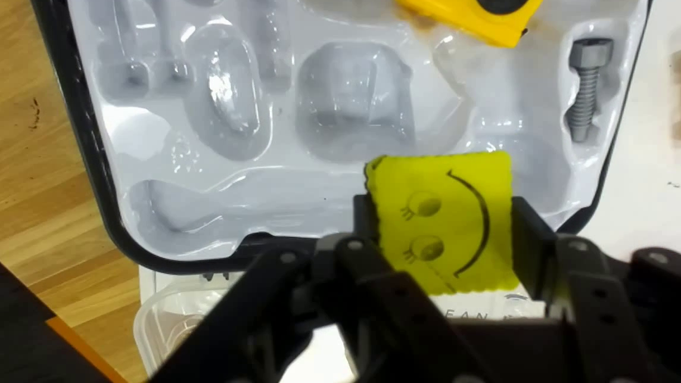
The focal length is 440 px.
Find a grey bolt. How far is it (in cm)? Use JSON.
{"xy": [586, 89], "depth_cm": 21.7}
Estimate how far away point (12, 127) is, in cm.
37.6
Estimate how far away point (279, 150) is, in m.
0.233
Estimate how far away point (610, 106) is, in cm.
22.0
